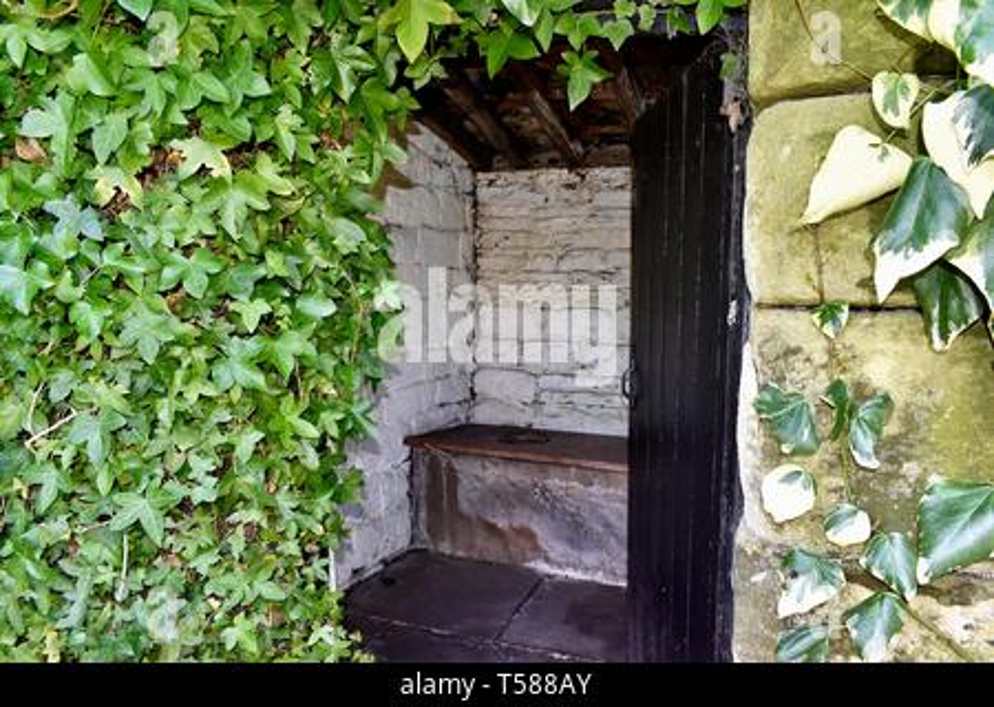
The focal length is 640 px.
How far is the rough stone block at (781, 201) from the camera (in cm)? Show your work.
Opposite edges: (811, 97), (811, 305)
True span ≈ 33.0 cm
Span in the image = 305 - 97 = 208 px
Distance = focal length * true span / span in the image = 640 * 33.0 / 208 = 101.5 cm
